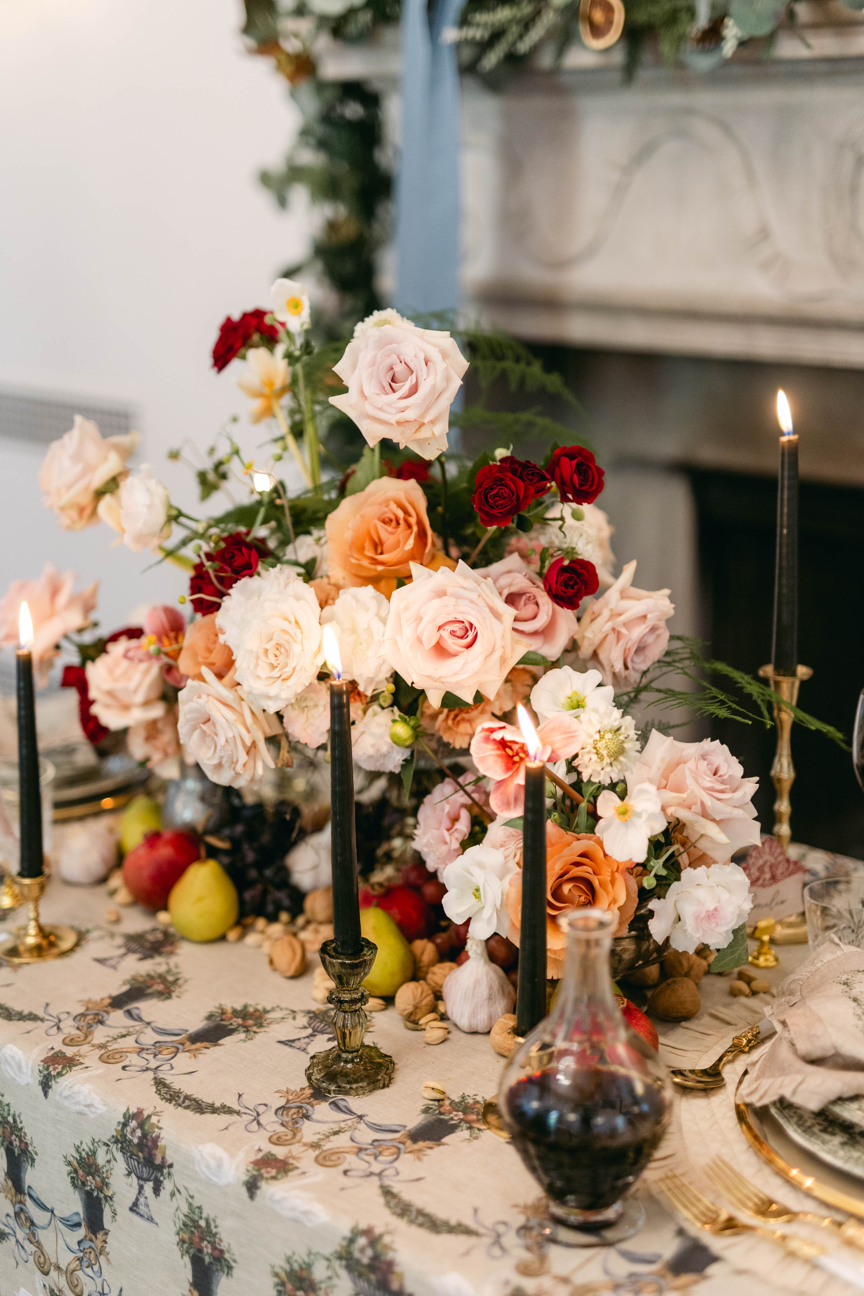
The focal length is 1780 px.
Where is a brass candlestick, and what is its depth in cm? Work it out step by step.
Pixel: (784, 747)
Opposite edges: (783, 848), (785, 676)
Span in pixels = √((785 − 783)² + (848 − 676)²) = 172 px
Physical span ≈ 14.5 cm
Distance = focal length × physical span ÷ span in pixels = 1780 × 14.5 ÷ 172 = 150.1 cm
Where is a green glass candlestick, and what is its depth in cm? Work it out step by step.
Pixel: (349, 1029)
Opposite edges: (350, 1095), (360, 937)
Span in pixels = √((360 − 350)² + (1095 − 937)²) = 158 px
Physical span ≈ 11.3 cm
Distance = focal length × physical span ÷ span in pixels = 1780 × 11.3 ÷ 158 = 127.3 cm
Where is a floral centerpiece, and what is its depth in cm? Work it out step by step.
Pixel: (424, 624)
Opposite edges: (80, 423), (748, 896)
Span in pixels = √((748 − 80)² + (896 − 423)²) = 819 px
Physical span ≈ 62.5 cm
Distance = focal length × physical span ÷ span in pixels = 1780 × 62.5 ÷ 819 = 135.8 cm
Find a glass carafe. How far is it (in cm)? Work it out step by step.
Pixel: (586, 1095)
Opposite edges: (583, 909), (588, 1246)
Span in pixels = √((588 − 583)² + (1246 − 909)²) = 337 px
Physical span ≈ 20.8 cm
Distance = focal length × physical span ÷ span in pixels = 1780 × 20.8 ÷ 337 = 109.9 cm
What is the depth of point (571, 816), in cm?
129.4
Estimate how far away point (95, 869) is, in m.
1.601
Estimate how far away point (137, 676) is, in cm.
151.9
